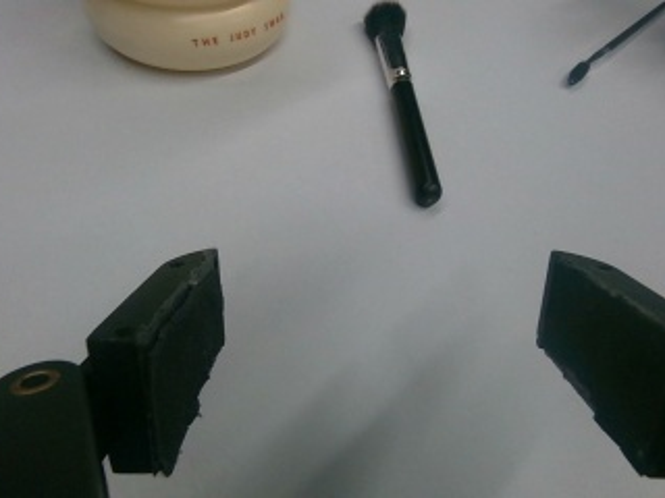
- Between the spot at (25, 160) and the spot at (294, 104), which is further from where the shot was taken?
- Looking at the spot at (294, 104) and the spot at (25, 160), the one further back is the spot at (294, 104).
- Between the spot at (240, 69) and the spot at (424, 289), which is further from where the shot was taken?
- Looking at the spot at (424, 289) and the spot at (240, 69), the one further back is the spot at (240, 69).
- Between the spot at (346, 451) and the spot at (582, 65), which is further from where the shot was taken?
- Looking at the spot at (582, 65) and the spot at (346, 451), the one further back is the spot at (582, 65).
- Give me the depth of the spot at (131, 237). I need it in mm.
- The spot at (131, 237) lies at roughly 169 millimeters from the camera.
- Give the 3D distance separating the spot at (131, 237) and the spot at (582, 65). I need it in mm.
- The actual distance between the spot at (131, 237) and the spot at (582, 65) is close to 262 millimeters.
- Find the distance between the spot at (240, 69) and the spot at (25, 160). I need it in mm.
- In the real scene, the spot at (240, 69) and the spot at (25, 160) are separated by 109 millimeters, point to point.
